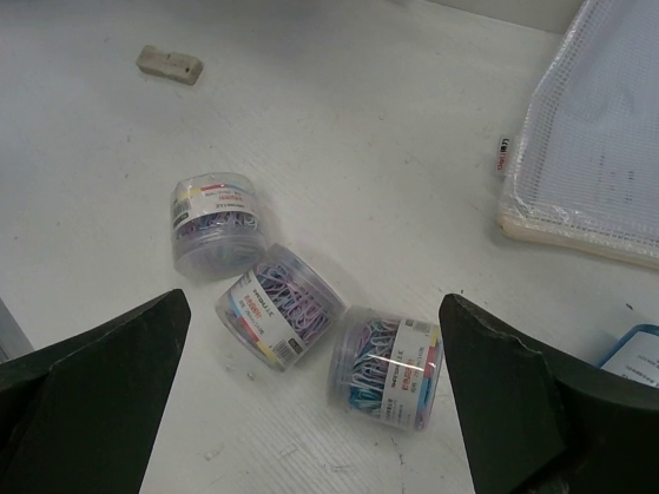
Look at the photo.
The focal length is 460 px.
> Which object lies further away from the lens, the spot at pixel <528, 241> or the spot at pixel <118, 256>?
The spot at pixel <118, 256>.
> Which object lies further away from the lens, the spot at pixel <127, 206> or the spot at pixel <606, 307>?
The spot at pixel <127, 206>.
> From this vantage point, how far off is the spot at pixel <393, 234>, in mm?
About 310 mm.
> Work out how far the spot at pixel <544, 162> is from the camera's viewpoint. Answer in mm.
About 296 mm.
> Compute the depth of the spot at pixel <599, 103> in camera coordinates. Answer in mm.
About 306 mm.
